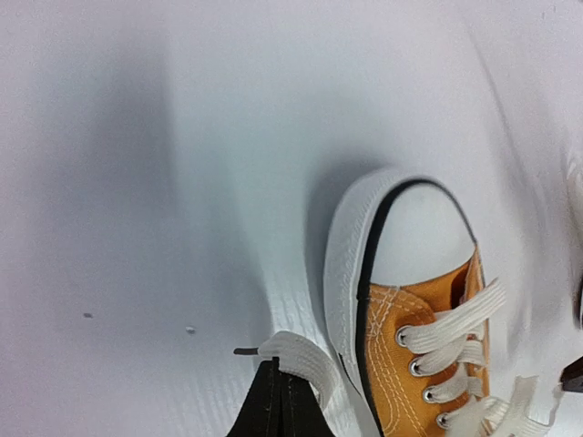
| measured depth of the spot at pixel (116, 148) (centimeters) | 13.1 |
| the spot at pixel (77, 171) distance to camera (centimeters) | 12.6 |
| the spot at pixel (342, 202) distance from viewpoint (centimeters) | 13.8 |
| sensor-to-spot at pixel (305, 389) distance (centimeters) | 7.2 |
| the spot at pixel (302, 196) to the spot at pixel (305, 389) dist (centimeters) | 9.3 |
